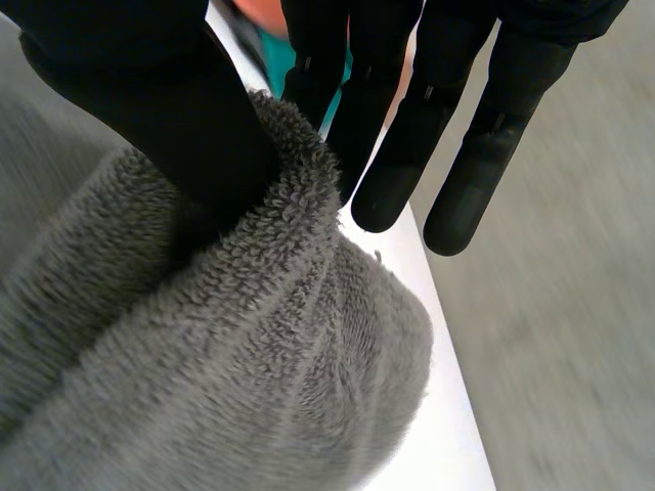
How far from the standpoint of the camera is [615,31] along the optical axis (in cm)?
66.3

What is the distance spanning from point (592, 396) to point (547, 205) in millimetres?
288

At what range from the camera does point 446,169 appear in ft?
2.517

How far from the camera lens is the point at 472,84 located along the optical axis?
787 mm

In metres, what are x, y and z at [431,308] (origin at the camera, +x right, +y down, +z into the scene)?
(0.170, 0.105, 0.637)

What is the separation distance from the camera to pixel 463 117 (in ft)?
2.551

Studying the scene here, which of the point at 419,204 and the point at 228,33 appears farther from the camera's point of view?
the point at 419,204

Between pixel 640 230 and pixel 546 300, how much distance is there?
158mm

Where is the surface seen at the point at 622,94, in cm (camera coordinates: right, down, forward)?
(47.0, -23.2, 62.8)

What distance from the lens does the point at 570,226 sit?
2.021 ft

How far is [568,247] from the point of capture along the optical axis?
610 millimetres

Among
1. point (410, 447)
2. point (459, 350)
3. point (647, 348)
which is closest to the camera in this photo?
point (410, 447)

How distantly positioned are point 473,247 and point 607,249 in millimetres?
191

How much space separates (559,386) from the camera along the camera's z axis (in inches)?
22.22

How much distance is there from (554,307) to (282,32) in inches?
20.85

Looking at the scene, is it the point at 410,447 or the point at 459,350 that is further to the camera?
the point at 459,350

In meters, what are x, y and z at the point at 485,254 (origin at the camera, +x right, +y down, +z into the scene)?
(0.272, 0.020, 0.678)

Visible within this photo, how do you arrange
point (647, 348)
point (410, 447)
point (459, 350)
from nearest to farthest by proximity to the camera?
point (410, 447)
point (647, 348)
point (459, 350)

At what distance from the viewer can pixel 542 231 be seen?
637 millimetres

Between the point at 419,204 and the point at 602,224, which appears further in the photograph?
the point at 419,204

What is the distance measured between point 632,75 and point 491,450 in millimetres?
619

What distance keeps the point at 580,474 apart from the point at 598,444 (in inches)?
1.78

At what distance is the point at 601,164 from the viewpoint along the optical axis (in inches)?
24.30
